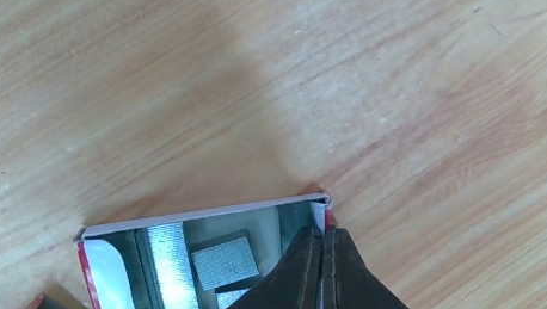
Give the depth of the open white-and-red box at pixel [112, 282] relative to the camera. Roughly 0.144 m from the viewpoint.
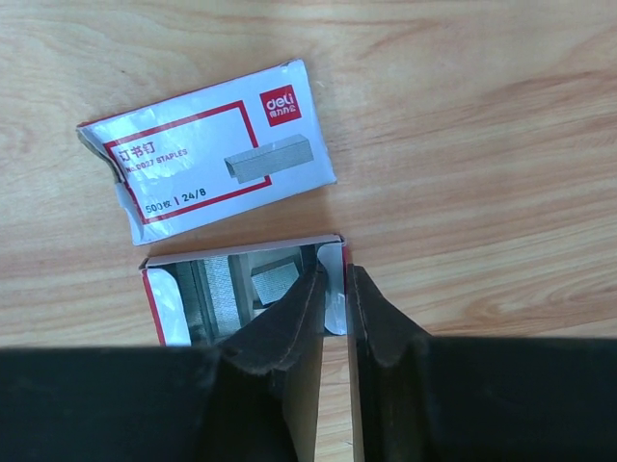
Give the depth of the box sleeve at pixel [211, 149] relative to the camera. Roughly 0.125 m from the viewpoint.
